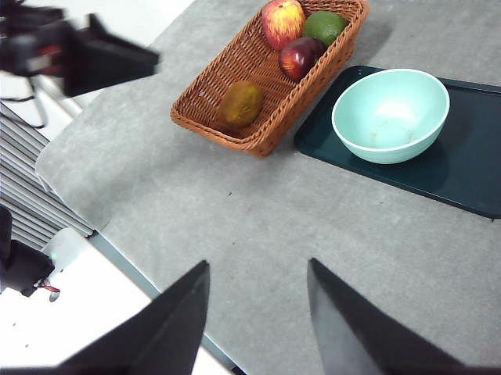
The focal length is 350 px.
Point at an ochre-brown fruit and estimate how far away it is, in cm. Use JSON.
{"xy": [240, 103], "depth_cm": 49.3}
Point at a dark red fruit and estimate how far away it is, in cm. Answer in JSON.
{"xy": [300, 57], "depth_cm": 48.8}
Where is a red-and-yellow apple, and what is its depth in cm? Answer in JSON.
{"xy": [283, 20], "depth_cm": 53.6}
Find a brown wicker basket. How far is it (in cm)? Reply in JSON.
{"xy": [235, 70], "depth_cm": 57.8}
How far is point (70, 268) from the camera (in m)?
0.52
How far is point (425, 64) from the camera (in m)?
0.48
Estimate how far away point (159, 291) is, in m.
0.44
